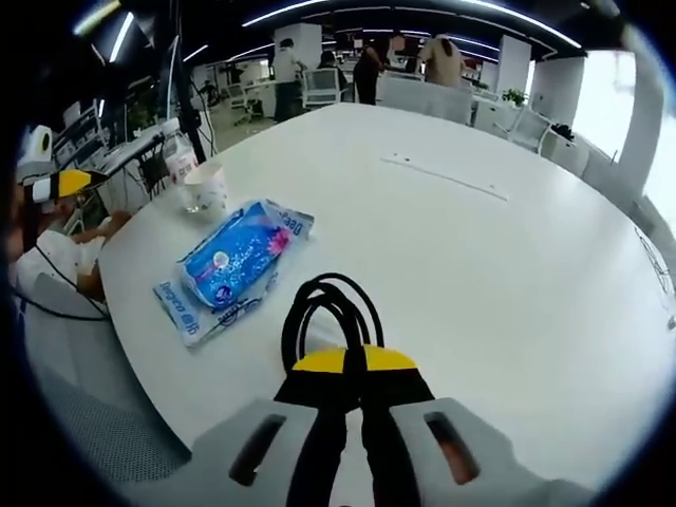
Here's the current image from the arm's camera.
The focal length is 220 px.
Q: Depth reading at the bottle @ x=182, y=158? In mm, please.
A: It's about 270 mm away.
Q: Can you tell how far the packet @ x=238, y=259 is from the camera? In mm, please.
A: About 235 mm from the camera.
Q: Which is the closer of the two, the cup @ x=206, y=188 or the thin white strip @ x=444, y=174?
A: Looks like the cup.
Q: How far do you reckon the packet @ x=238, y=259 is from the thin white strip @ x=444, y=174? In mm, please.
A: 413 mm
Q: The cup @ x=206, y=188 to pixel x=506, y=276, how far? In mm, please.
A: About 435 mm apart.
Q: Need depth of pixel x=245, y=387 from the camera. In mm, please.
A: Its depth is about 160 mm.
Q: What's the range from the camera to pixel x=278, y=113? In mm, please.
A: I'd say 3184 mm.
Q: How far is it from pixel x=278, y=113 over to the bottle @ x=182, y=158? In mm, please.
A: Looks like 3724 mm.
